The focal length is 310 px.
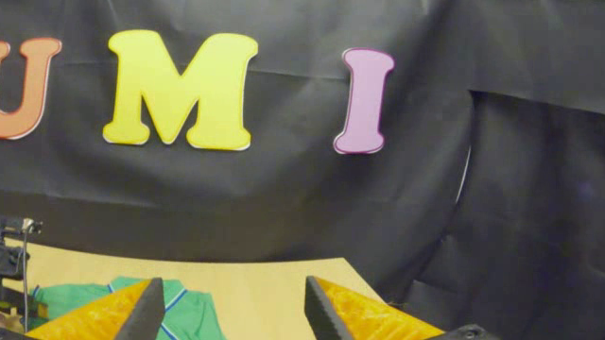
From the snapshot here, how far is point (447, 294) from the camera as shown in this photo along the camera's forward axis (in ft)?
2.91

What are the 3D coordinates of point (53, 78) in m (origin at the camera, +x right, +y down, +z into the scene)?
(-0.566, -0.241, 0.496)

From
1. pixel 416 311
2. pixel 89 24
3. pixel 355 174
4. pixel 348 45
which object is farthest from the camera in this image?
pixel 416 311

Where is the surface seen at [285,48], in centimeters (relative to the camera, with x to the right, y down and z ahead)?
(-3.0, -32.5, 66.9)

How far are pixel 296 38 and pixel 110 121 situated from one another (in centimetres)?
49.9

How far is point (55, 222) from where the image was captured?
0.58 m

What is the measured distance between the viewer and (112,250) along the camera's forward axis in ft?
2.19

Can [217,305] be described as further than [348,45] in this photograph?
No

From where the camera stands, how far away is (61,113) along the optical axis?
1.733 ft

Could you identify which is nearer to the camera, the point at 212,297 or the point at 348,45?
the point at 212,297

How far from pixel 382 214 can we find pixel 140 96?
0.76 m

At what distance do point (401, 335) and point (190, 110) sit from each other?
0.66 m

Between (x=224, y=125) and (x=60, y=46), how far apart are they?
470 mm

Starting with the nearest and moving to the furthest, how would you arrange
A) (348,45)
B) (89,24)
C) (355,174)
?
(89,24) → (348,45) → (355,174)

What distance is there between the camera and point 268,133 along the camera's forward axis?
2.333 ft

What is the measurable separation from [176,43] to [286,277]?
715 mm

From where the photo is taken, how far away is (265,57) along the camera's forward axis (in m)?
0.66

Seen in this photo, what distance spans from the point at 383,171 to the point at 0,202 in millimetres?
1080

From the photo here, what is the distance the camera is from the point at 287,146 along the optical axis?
2.406 ft

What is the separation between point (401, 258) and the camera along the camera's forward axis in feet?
3.22

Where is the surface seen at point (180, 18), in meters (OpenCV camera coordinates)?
(-0.262, -0.395, 0.569)

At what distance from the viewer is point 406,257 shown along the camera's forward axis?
986 millimetres

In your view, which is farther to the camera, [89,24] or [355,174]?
[355,174]
